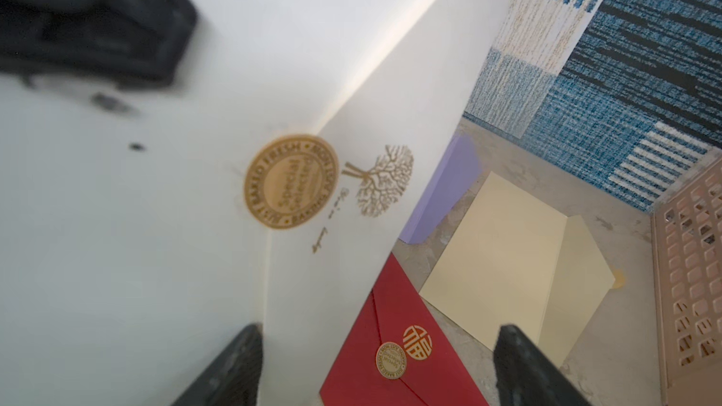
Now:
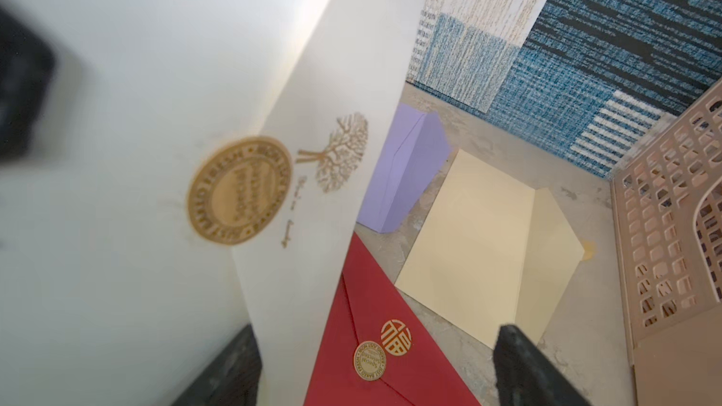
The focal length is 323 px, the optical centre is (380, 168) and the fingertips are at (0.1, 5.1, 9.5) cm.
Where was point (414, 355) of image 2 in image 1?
[434, 361]
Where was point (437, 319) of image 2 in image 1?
[459, 331]
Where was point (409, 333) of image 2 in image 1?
[430, 340]
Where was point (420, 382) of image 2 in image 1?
[438, 387]
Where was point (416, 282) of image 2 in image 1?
[441, 293]
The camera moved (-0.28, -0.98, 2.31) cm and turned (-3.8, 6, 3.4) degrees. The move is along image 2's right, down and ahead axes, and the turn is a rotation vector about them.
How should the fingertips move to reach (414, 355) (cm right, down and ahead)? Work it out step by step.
Same point in image 1: (434, 361)
Lens distortion: small
With the camera's turn undone = (434, 361) rotated by (3.8, -6, -3.4) degrees = (409, 328)
Parallax in y = 328 − 355 = -27 px
Pixels from centre = 328 − 168 = 160 px
Depth = (focal length × move down − pixels from centre × move ahead) ÷ parallax = (323 × (-0.98) − 160 × 2.31) ÷ (-27) = (-316.54 − 369.6) ÷ (-27) = -686.14 ÷ (-27) = 25.4 cm
Right of the camera ≈ 2.7 cm
Down from the camera ≈ 13.8 cm
Offset = (right, down, depth) − fingertips = (2.7, 13.8, 25.4) − (0.1, 5.1, 9.5) = (2.6, 8.7, 15.9) cm
If I closed now, would that point be between the fingertips? no
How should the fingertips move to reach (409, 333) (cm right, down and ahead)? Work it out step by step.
Same point in image 1: (430, 340)
Lens distortion: small
With the camera's turn undone = (430, 340) rotated by (3.8, -6, -3.4) degrees = (404, 309)
Parallax in y = 309 − 333 = -24 px
Pixels from centre = 309 − 168 = 141 px
Depth = (focal length × move down − pixels from centre × move ahead) ÷ parallax = (323 × (-0.98) − 141 × 2.31) ÷ (-24) = (-316.54 − 325.71) ÷ (-24) = -642.25 ÷ (-24) = 26.8 cm
Right of the camera ≈ 2.4 cm
Down from the camera ≈ 12.8 cm
Offset = (right, down, depth) − fingertips = (2.4, 12.8, 26.8) − (0.1, 5.1, 9.5) = (2.3, 7.7, 17.3) cm
If I closed now, would that point be between the fingertips? no
